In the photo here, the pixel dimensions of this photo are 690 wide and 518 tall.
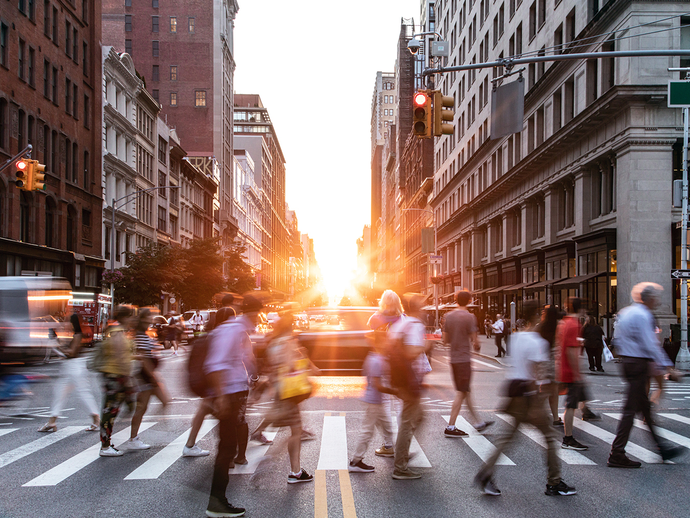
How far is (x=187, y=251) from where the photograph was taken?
2054 inches

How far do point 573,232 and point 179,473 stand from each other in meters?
27.7

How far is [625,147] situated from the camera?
25645mm

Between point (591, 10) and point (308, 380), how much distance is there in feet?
94.5

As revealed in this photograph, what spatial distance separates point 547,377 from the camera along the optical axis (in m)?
6.77

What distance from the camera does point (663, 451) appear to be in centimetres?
770

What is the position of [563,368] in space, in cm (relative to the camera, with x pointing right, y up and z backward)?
(298, -149, -862)

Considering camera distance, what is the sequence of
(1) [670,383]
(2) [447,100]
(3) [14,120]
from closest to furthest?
(2) [447,100] < (1) [670,383] < (3) [14,120]

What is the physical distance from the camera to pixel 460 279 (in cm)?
5937

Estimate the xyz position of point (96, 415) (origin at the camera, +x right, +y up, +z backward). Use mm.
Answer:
(-3810, -2389, -9694)

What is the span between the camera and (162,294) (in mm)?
47395

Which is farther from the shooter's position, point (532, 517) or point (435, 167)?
point (435, 167)

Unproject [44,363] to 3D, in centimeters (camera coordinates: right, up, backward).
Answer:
(-1042, -361, -2195)

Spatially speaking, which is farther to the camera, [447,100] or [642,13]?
[642,13]

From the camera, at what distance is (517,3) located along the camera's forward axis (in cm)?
4115

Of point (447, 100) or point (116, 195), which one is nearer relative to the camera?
point (447, 100)

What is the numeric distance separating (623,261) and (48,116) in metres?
32.5

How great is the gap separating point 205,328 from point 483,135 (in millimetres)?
43898

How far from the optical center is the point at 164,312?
59.4m

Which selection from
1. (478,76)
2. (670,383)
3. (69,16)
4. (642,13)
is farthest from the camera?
(478,76)

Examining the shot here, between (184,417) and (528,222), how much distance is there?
3168cm

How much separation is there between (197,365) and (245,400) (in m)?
1.52

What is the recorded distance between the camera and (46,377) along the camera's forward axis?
1852 cm
